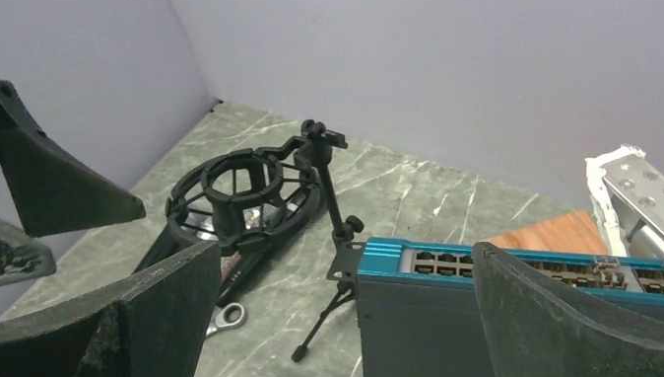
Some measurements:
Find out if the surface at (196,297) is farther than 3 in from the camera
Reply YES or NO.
YES.
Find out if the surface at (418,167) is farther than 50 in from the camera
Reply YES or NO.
NO.
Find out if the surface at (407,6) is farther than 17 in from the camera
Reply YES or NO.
YES.
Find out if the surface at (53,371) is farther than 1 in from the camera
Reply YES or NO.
YES.
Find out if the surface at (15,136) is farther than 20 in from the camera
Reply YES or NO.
NO.
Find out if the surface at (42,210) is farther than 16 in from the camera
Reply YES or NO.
NO.
